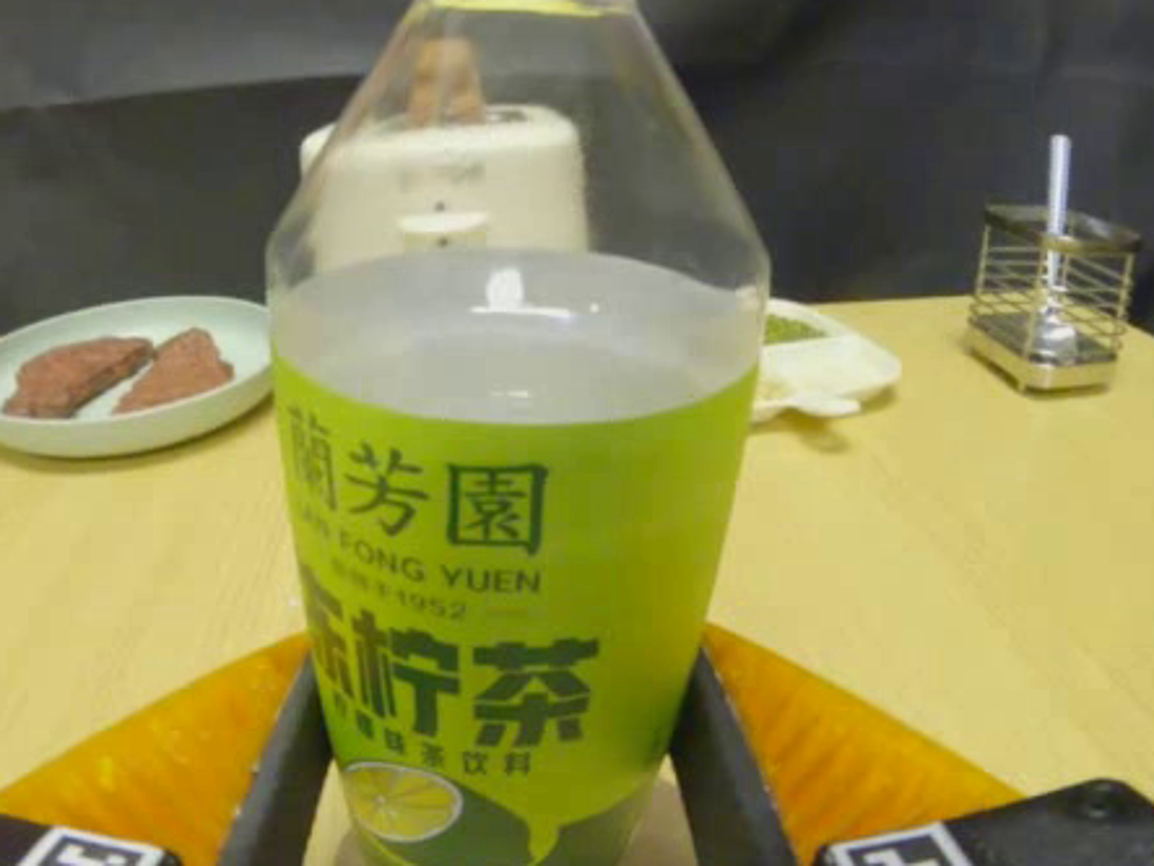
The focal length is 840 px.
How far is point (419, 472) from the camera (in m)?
0.080
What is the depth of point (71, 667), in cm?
21.9
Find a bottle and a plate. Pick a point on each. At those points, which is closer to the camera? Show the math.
Bottle: pixel (515, 250), depth: about 8.2 cm
Plate: pixel (100, 433), depth: about 35.8 cm
Comparison: 8.2 < 35.8
Closer: bottle
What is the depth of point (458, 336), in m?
0.081
